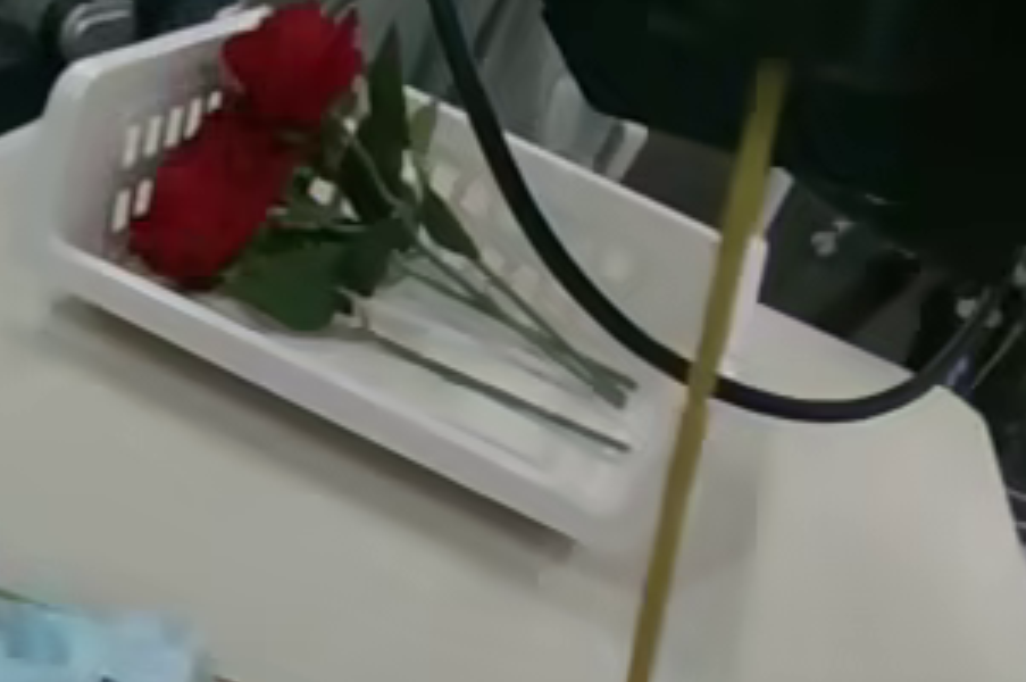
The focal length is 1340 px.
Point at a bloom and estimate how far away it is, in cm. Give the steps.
Location: (298, 66)
Edges: (241, 89), (359, 46)
Size in the image = √((359 − 241)² + (89 − 46)²) = 126 px
Physical size ≈ 7.2 cm
Depth = focal length × physical size ÷ size in the image = 1340 × 7.2 ÷ 126 = 76.6 cm
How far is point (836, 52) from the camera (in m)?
0.147
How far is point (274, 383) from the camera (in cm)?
67.5
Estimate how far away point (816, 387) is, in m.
1.004
